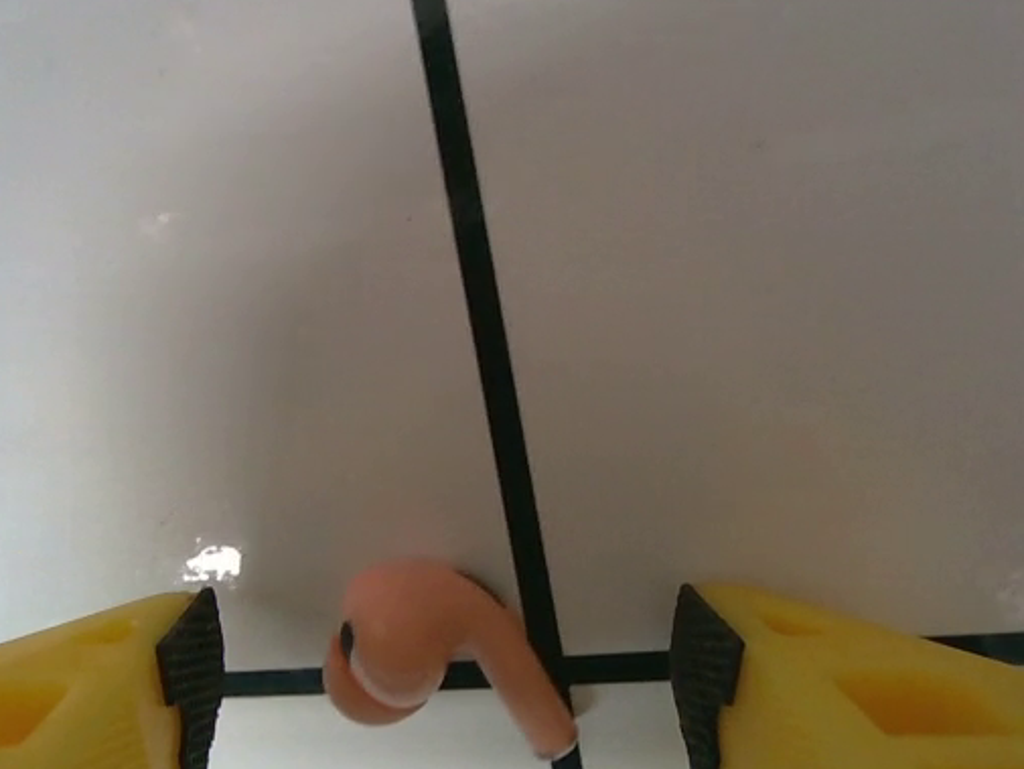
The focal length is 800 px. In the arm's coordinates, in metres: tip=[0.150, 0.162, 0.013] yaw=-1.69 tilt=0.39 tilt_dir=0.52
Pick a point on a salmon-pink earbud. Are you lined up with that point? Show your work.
Salmon-pink earbud: pixel (412, 611)
Spot straight below the gripper: (445, 629)
Offset right in the image ≈ -0.004 m
Offset up in the image ≈ 0.003 m
Image right, in the arm's axes = (cos(yaw), sin(yaw)) = (cos(-1.69), sin(-1.69)) = (-0.119, -0.993)
Image up, in the arm's axes = (-sin(yaw), cos(yaw)) = (0.993, -0.119)
Move = offset right · image right + offset up · image up = -0.004 · (-0.119, -0.993) + 0.003 · (0.993, -0.119) = (0.003, 0.004) m
New position = tip + move = (0.150, 0.162) + (0.003, 0.004) = (0.153, 0.166) m
Distance to move = √(0.003² + 0.004²) = 0.005 m
Lined up (within 0.02 m)? 0.005 < 0.02, so yes
